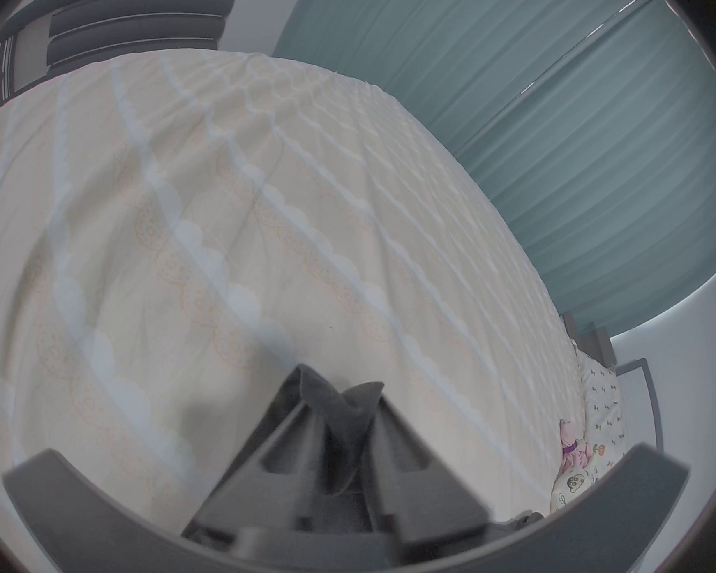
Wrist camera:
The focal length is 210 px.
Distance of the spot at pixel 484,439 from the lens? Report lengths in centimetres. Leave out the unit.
17.8
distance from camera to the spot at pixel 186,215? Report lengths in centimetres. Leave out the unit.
10.6
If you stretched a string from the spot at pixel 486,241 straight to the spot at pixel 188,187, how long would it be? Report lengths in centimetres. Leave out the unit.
54.0
